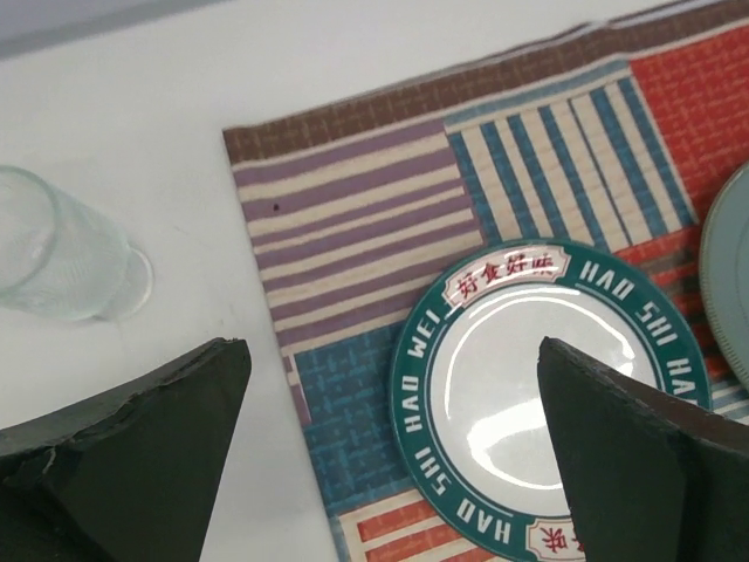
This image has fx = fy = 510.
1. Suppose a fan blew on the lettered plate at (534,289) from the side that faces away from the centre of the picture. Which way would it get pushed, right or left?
Left.
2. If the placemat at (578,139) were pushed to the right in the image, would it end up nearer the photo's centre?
No.
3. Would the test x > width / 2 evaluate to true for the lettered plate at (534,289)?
Yes.
